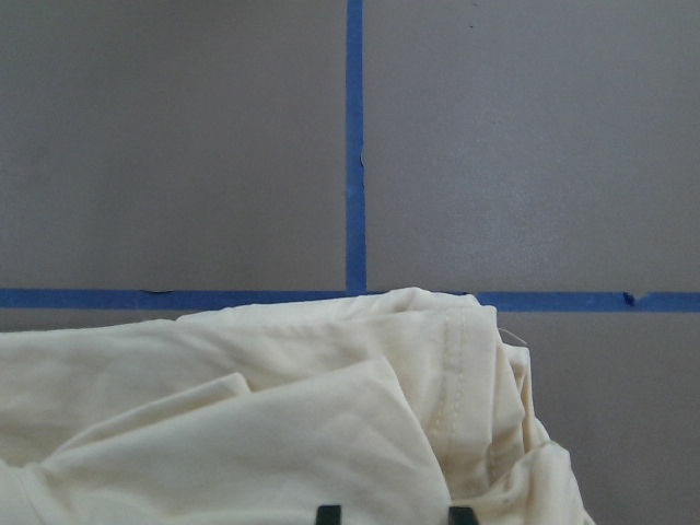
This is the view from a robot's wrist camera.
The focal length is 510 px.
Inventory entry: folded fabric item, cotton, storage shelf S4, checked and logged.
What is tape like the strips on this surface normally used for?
Masking or marking off areas

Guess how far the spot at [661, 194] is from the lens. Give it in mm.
263 mm

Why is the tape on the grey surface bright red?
The tape on the grey surface is actually blue, not red.

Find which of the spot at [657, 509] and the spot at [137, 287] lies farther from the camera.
The spot at [137, 287]

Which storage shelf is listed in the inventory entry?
The entry lists storage shelf S4.

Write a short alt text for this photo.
A crumpled cream-coloured cloth lies on a flat surface marked with straight strips of tape.

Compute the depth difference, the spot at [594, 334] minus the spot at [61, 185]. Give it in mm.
-43 mm

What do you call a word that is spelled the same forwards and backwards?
A palindrome

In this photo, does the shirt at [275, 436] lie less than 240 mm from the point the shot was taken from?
Yes

